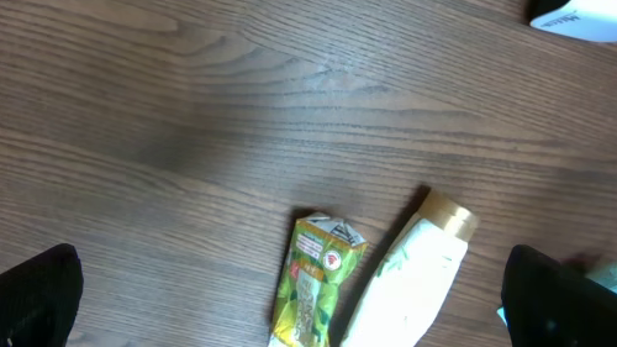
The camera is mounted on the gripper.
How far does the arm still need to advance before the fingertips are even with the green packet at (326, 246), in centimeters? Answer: approx. 17.1 centimeters
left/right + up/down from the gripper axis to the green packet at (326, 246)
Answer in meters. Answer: 0.032 meters right / 0.151 meters down
